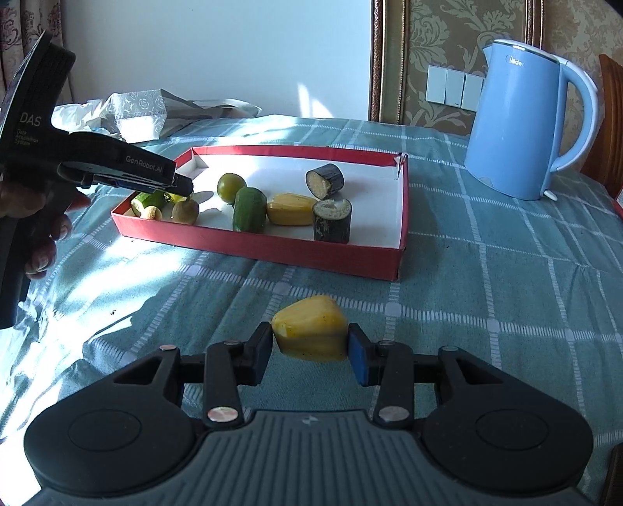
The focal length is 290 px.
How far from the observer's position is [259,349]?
101 millimetres

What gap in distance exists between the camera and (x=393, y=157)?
1.137 feet

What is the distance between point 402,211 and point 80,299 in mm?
338

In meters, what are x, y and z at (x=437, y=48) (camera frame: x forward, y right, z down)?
(0.472, 0.285, -0.467)

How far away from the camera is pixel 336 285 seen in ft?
0.784

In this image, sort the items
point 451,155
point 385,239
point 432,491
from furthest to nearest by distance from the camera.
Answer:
point 451,155 → point 385,239 → point 432,491

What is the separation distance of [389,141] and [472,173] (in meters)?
0.165

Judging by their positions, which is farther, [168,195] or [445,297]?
[168,195]

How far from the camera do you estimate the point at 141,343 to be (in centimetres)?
19.5

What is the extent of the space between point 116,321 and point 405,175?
32.9 cm

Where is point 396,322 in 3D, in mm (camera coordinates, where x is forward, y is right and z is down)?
(208, 65, 48)

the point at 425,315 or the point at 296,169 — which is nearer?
the point at 425,315

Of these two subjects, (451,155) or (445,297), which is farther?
(451,155)

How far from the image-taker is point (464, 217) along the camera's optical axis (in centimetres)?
30.7

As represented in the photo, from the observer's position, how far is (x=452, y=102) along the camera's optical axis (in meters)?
0.542

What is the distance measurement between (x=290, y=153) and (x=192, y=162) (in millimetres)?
160

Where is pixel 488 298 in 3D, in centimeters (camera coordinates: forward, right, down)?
(21.9, 15.7, 3.4)

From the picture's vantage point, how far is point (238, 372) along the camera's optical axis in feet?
0.293

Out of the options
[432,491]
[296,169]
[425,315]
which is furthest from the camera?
[296,169]

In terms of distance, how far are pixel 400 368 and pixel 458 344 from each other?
145 millimetres

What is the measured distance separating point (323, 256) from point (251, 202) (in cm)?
9.3

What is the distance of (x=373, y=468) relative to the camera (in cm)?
4.1

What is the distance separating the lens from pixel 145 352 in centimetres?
18.9
